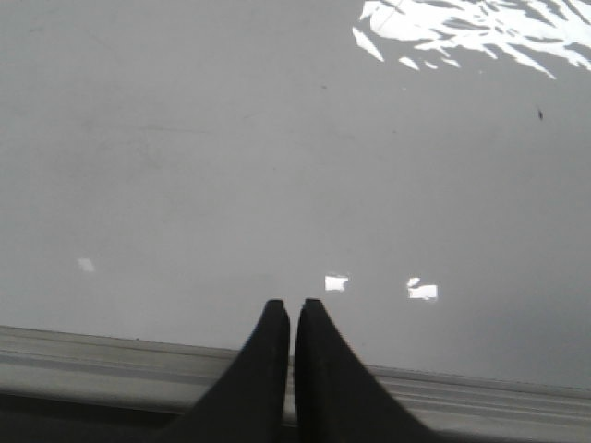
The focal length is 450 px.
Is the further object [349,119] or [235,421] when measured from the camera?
[349,119]

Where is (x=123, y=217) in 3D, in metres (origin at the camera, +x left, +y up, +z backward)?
(0.062, -0.005, -0.163)

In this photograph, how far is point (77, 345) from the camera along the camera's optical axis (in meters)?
0.159

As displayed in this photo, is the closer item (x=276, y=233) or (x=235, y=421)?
(x=235, y=421)

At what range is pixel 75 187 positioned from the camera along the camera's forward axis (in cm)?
16.4

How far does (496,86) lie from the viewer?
0.166 metres

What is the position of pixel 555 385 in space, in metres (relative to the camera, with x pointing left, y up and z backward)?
(-0.089, -0.063, -0.158)

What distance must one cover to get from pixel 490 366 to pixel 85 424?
0.453ft

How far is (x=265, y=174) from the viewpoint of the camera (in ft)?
0.541

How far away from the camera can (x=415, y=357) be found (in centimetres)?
15.9

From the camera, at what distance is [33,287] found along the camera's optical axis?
0.161 meters

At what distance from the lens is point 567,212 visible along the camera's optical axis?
0.532ft

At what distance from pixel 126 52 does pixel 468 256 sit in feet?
0.472

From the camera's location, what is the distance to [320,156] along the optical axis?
0.542 feet

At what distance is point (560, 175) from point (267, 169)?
105 millimetres

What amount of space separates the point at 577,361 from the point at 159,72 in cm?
17.9

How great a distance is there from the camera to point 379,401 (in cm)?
7.2

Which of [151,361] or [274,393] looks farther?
[151,361]

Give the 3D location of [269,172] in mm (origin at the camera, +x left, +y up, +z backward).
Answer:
(10, 11, -165)

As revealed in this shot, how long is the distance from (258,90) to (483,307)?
111mm

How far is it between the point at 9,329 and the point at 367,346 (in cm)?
12.4
